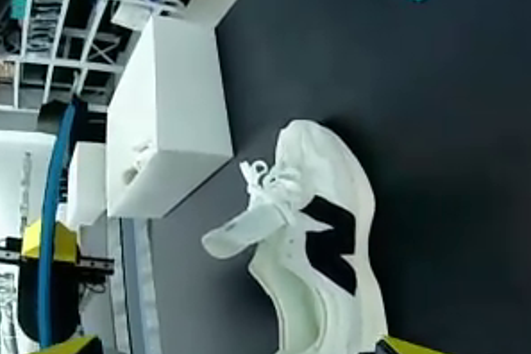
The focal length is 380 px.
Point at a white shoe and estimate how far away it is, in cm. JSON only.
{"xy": [306, 220], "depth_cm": 37.2}
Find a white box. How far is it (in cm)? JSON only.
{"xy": [167, 131], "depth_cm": 58.6}
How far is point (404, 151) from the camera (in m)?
0.356
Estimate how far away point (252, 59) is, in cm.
60.6
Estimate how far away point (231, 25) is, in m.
0.672
